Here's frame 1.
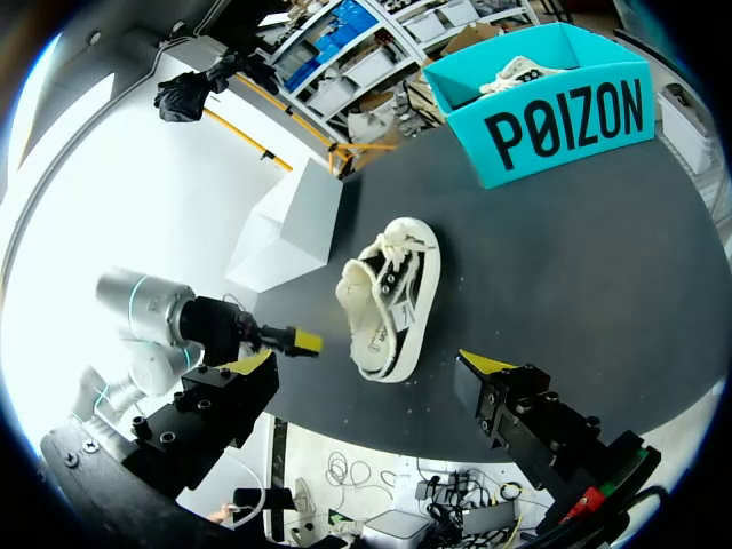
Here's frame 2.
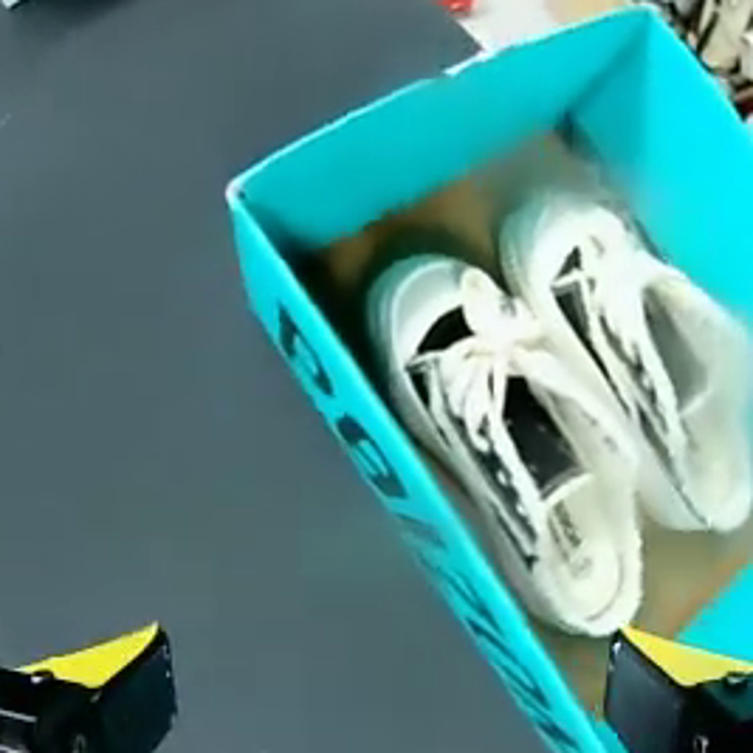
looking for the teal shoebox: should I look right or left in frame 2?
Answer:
Right.
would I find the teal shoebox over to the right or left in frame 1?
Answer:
Right.
